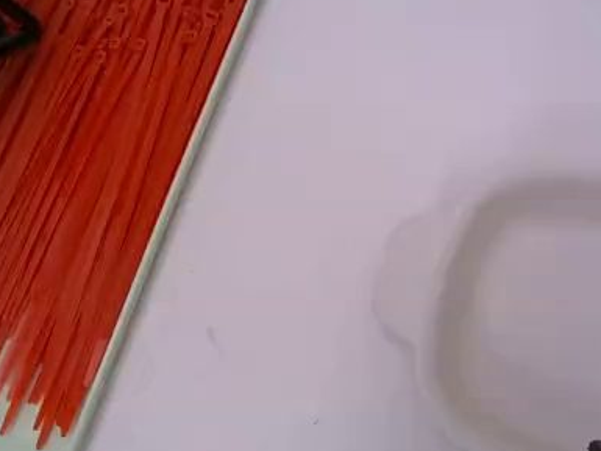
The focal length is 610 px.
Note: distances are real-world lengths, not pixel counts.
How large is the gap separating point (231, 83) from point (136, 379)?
0.190m

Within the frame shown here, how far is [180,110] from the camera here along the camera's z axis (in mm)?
380

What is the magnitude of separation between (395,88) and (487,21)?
66 millimetres

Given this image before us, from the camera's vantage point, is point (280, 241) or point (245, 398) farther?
point (280, 241)

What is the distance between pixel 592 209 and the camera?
30.2 cm

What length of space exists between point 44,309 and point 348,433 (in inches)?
7.66

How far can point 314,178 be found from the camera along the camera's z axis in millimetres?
355

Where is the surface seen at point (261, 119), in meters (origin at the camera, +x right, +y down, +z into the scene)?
(-0.024, -0.064, 0.376)

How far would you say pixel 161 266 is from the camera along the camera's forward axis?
36.0 centimetres

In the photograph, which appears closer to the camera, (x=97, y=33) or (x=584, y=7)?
(x=584, y=7)

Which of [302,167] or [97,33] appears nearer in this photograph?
[302,167]

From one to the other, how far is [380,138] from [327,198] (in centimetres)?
4.6

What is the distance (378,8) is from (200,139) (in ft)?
0.442

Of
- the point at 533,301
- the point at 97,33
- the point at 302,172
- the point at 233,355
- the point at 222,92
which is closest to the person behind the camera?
the point at 533,301

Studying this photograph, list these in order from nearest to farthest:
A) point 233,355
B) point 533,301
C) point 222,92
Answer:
point 533,301, point 233,355, point 222,92

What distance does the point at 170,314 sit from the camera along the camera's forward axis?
349 mm

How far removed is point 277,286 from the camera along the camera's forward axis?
0.340 m

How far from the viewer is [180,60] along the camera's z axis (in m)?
0.391

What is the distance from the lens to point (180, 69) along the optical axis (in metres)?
0.390

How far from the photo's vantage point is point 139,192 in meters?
0.369

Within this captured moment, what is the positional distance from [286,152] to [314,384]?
136 millimetres

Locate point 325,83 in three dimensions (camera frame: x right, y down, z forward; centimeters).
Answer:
(1.5, -8.5, 37.3)

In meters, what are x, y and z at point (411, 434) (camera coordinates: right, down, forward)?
(0.055, 0.104, 0.300)
